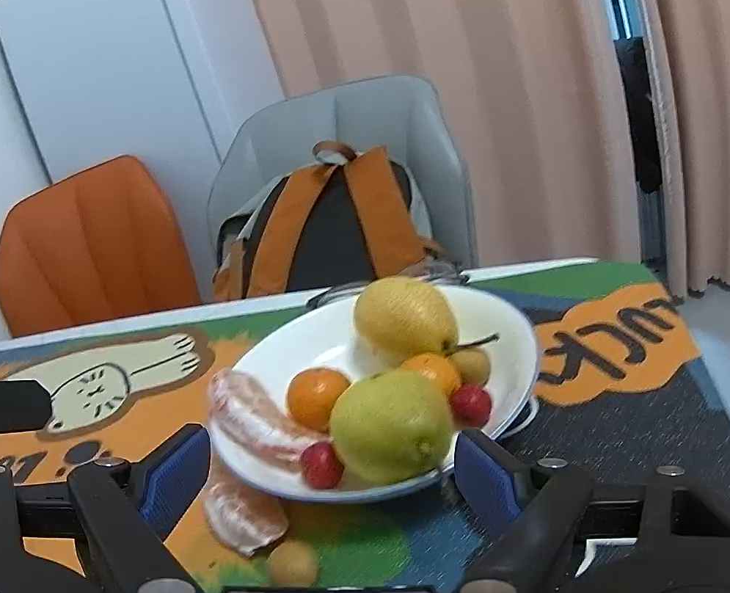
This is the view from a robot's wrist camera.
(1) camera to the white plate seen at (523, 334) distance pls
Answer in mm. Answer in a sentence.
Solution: The camera is separated from the white plate seen at (523, 334) by 324 millimeters.
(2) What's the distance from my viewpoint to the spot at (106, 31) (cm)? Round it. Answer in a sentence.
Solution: The camera sees the spot at (106, 31) at a depth of 102 centimeters.
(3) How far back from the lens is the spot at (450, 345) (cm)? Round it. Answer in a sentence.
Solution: The camera sees the spot at (450, 345) at a depth of 34 centimeters.
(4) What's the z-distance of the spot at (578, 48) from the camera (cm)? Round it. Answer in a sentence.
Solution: From the viewpoint of this photo, the spot at (578, 48) is 129 centimeters away.
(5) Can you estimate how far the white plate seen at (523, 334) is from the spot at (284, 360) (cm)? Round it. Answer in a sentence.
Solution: The spot at (284, 360) and the white plate seen at (523, 334) sit about 17 centimeters from each other.
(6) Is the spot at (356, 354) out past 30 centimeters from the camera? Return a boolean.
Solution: true
